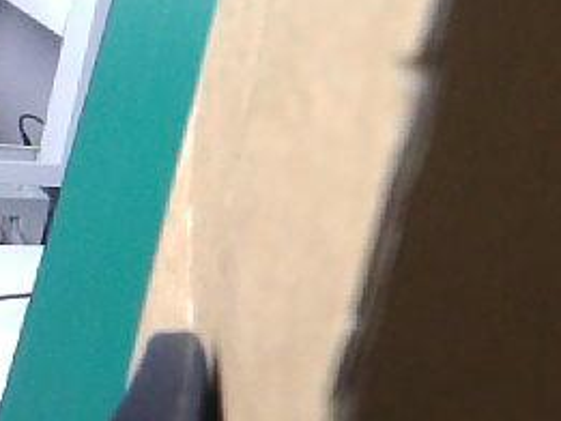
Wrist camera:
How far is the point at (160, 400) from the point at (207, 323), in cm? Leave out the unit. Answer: 1.9
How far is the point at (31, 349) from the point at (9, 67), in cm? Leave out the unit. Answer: 209.8
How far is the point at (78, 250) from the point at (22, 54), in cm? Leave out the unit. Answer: 205.9
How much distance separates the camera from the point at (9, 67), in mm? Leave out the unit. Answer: 2477
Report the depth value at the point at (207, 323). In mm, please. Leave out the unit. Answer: 117
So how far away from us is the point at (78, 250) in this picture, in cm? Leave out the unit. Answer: 46.3
